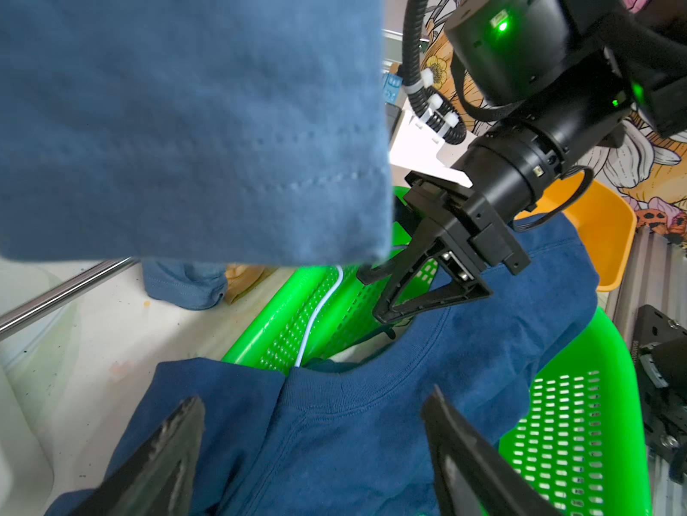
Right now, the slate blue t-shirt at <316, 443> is 104 millimetres from the gripper tips.
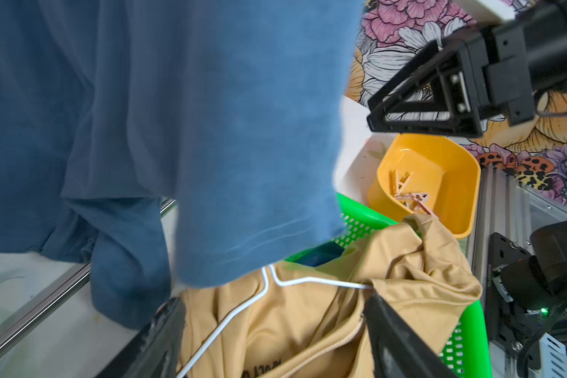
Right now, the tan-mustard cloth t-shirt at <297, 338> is 155 millimetres from the gripper tips.
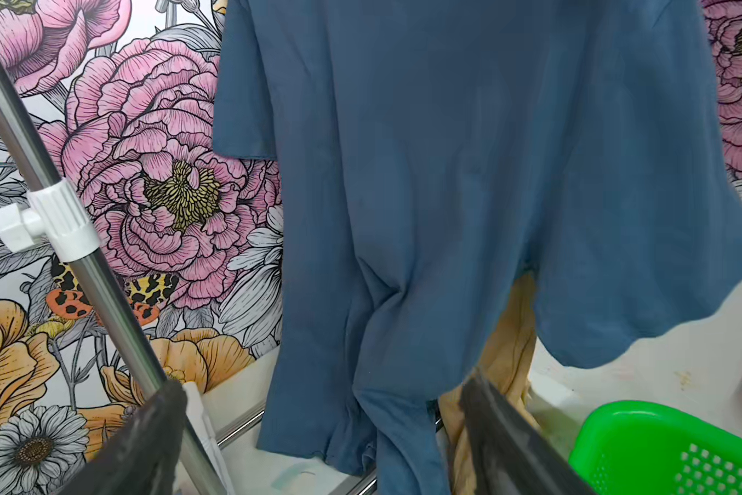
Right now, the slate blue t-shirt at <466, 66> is 256 millimetres from the gripper tips.
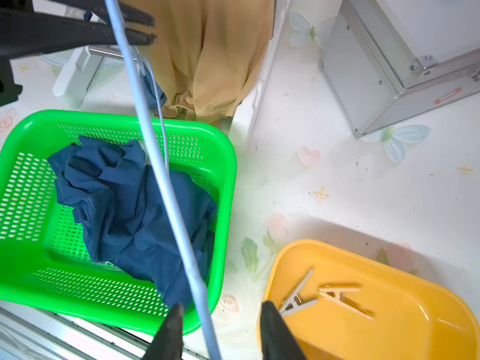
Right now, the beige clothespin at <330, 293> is 318 millimetres from the gripper tips.
